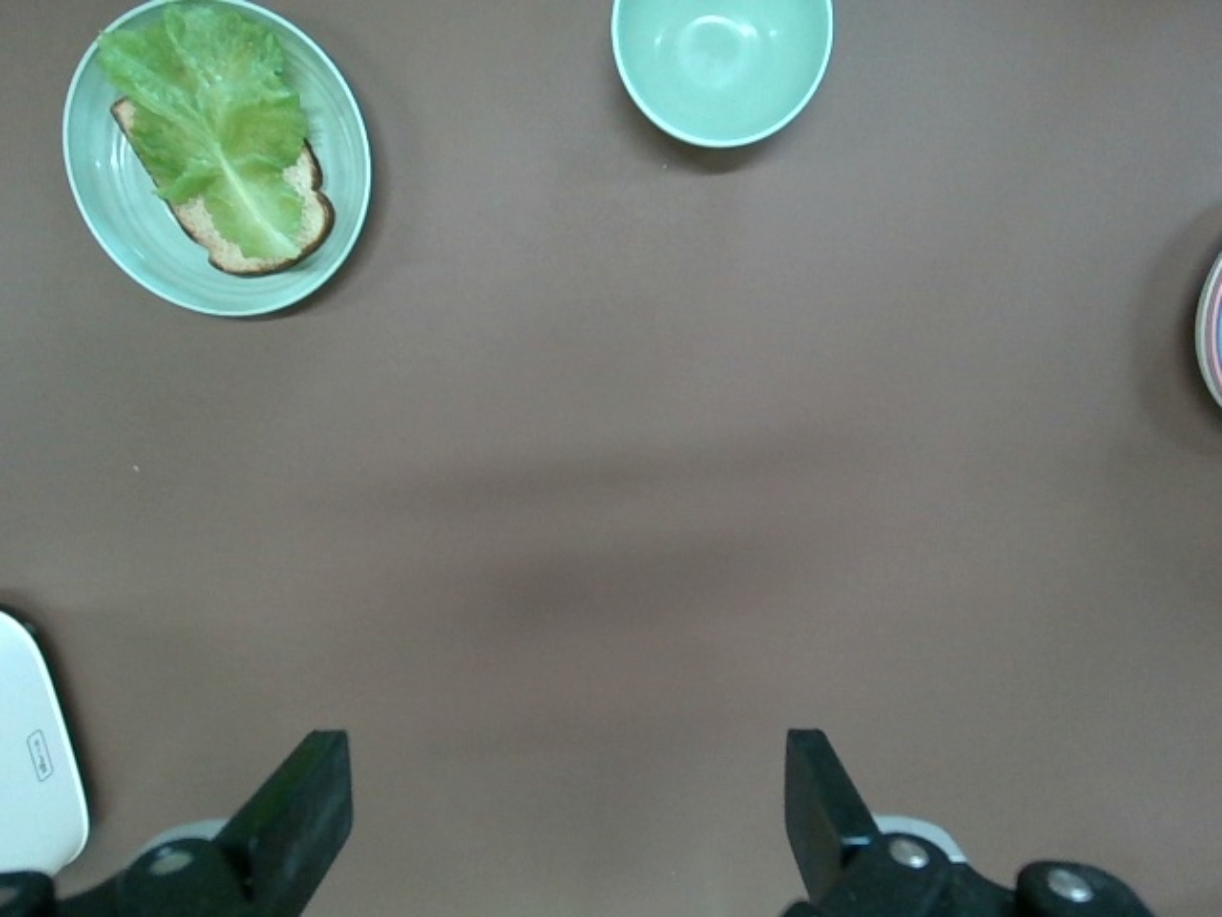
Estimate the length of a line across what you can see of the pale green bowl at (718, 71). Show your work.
Actual span ≈ 12.6 cm
Edges: (621, 73), (823, 73)
Span in pixels = 823 - 621 = 202 px
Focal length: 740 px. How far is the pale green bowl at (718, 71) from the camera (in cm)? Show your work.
Depth = focal length × actual span / span in pixels = 740 × 12.6 / 202 = 46.2 cm
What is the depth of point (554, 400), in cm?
54.4
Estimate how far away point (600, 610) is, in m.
0.58
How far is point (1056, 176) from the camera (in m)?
0.52
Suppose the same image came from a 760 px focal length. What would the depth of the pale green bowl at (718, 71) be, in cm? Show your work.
Depth = focal length × actual span / span in pixels = 760 × 12.6 / 202 = 47.4 cm
